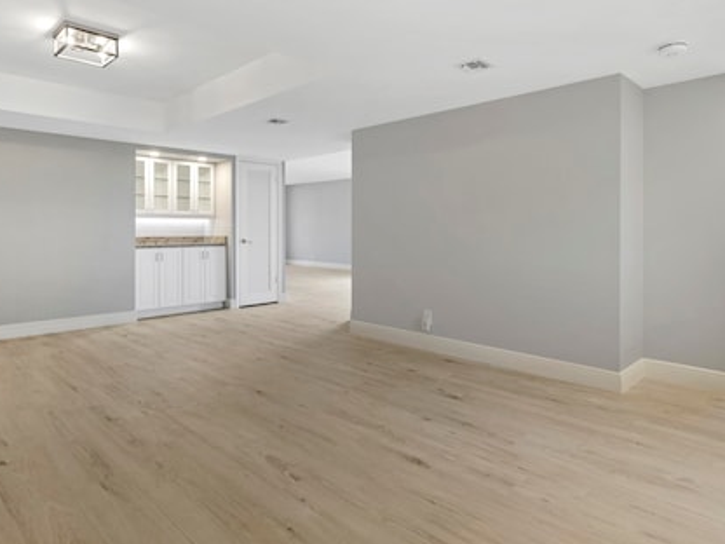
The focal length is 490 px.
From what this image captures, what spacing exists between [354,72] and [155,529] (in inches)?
116

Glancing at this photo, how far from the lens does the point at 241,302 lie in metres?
7.73

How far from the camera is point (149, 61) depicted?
165 inches

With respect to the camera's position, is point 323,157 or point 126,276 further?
point 323,157

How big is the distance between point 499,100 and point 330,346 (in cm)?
292

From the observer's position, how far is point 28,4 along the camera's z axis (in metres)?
3.13

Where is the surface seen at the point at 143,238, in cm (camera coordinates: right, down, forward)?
(-296, -50, 711)

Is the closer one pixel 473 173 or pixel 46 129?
pixel 473 173

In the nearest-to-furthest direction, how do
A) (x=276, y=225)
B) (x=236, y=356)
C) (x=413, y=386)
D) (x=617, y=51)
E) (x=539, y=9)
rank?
(x=539, y=9) → (x=617, y=51) → (x=413, y=386) → (x=236, y=356) → (x=276, y=225)

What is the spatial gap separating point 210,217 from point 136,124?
2.59 m

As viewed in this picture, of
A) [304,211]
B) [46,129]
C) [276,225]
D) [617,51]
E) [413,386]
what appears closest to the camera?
[617,51]

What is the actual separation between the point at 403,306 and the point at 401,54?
2659 millimetres

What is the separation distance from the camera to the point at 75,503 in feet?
7.79

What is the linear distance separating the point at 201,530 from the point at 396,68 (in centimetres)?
295

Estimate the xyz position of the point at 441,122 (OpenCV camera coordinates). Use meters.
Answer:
(0.78, -1.45, 4.54)

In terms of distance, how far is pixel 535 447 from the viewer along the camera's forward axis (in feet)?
8.74

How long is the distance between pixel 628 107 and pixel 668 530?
2.84 m

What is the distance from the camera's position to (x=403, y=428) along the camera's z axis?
302 cm

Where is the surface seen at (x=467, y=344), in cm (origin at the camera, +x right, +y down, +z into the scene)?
(99, 65, 445)

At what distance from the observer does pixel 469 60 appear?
10.4 ft

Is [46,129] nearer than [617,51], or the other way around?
[617,51]

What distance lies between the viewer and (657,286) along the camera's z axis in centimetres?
364

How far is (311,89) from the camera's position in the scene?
4.00m
